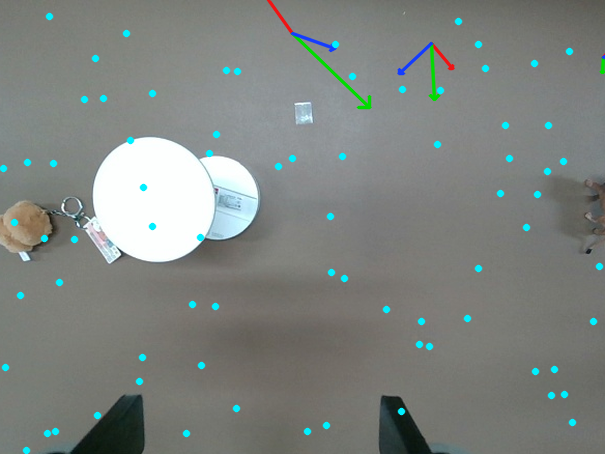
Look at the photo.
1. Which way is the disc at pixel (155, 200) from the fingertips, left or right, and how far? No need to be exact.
0.11 meters left
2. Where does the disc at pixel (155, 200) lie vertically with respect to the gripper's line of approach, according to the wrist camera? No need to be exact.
0.09 meters up
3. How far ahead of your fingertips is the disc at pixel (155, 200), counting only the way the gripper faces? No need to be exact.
0.22 meters
